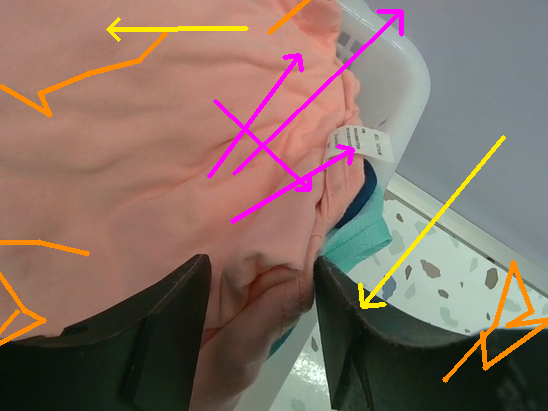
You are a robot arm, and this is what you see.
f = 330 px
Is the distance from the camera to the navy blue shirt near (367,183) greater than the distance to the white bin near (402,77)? No.
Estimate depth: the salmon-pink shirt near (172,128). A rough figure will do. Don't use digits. Seven inches.
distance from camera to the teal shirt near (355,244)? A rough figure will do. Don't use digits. Six inches.
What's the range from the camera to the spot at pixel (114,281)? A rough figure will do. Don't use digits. Six inches.
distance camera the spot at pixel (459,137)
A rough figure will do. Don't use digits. Ten inches.
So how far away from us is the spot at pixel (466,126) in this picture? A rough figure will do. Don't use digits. Ten inches.
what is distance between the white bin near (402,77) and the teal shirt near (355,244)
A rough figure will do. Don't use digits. Five inches.
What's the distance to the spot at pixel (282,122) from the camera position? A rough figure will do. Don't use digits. Seven inches.
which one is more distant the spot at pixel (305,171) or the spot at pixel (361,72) The spot at pixel (361,72).
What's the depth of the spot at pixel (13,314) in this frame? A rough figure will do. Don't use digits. Six inches.
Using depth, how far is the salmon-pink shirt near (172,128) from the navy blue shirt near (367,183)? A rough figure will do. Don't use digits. Four inches.
